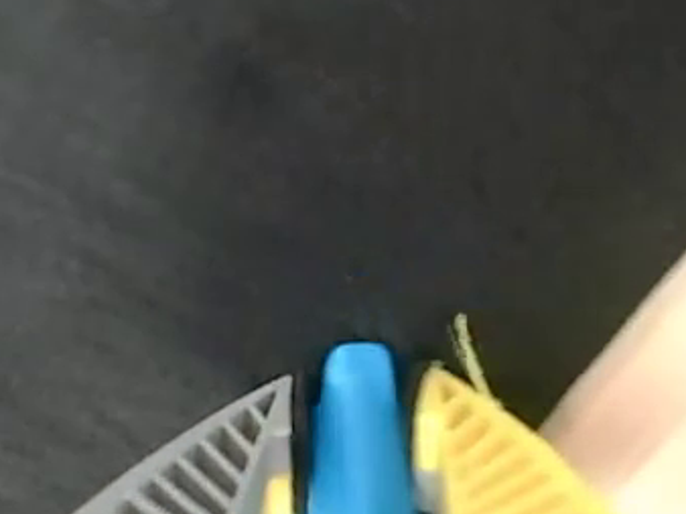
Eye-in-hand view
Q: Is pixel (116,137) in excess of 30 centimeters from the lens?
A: No
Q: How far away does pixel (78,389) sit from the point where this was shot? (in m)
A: The camera sees pixel (78,389) at a depth of 0.118 meters.
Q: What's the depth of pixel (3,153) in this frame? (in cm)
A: Pixel (3,153) lies at roughly 10.7 centimeters from the camera.
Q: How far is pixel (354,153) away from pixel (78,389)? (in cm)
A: Measured in 3D, the distance from pixel (354,153) to pixel (78,389) is 4.6 centimeters.
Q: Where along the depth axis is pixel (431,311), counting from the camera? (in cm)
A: Relative to the camera, pixel (431,311) sits at a depth of 12.1 centimeters.
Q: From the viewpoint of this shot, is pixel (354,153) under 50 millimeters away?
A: No
